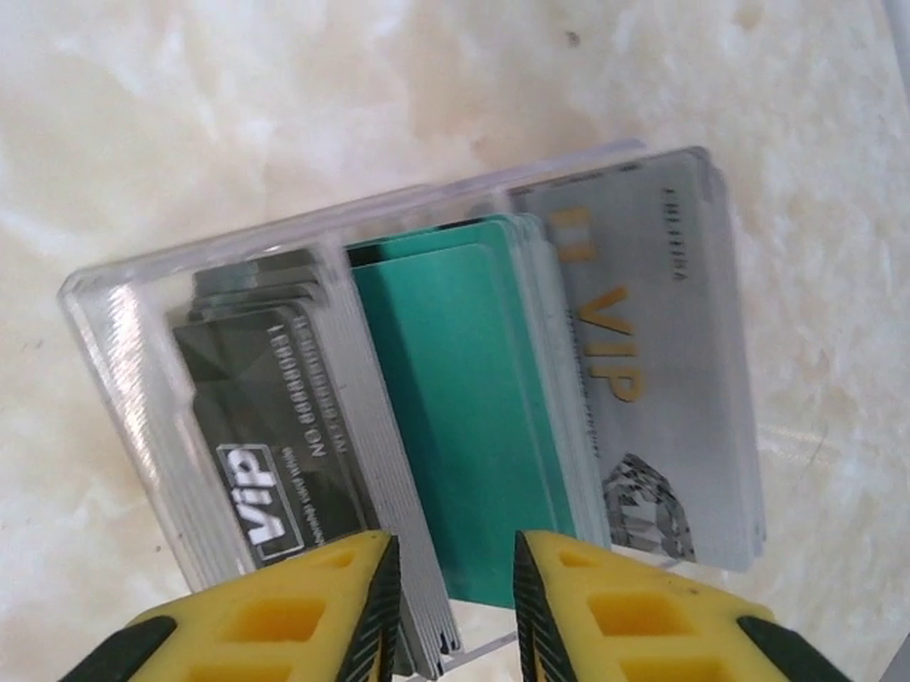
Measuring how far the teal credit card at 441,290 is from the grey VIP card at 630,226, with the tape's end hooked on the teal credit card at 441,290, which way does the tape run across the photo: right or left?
right

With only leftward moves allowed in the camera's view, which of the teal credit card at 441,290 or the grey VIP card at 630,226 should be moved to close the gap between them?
the grey VIP card

